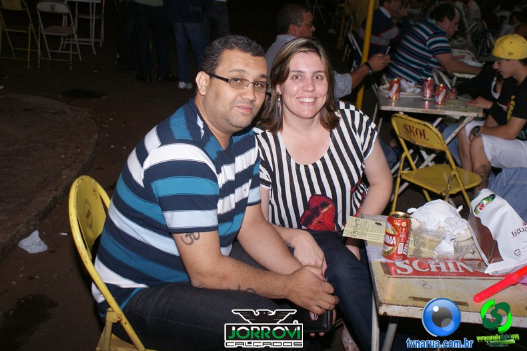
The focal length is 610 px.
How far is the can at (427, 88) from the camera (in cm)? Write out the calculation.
Edge pixels: (429, 77), (427, 100)
Actual size ~ 14.9 cm
Apparent size = sqrt((429 - 427)**2 + (100 - 77)**2) = 23 px
Depth = focal length * actual size / apparent size = 610 * 14.9 / 23 = 395.2 cm
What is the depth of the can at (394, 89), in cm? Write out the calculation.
Edge pixels: (396, 77), (393, 99)
Actual size ~ 14.1 cm
Apparent size = sqrt((396 - 393)**2 + (99 - 77)**2) = 22 px
Depth = focal length * actual size / apparent size = 610 * 14.1 / 22 = 391.0 cm
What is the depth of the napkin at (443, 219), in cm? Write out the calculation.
Edge pixels: (407, 211), (468, 227)
Actual size ~ 19.5 cm
Apparent size = sqrt((468 - 407)**2 + (227 - 211)**2) = 63 px
Depth = focal length * actual size / apparent size = 610 * 19.5 / 63 = 188.8 cm
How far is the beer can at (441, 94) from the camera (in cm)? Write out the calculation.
Edge pixels: (442, 83), (439, 105)
Actual size ~ 13.6 cm
Apparent size = sqrt((442 - 439)**2 + (105 - 83)**2) = 22 px
Depth = focal length * actual size / apparent size = 610 * 13.6 / 22 = 377.1 cm
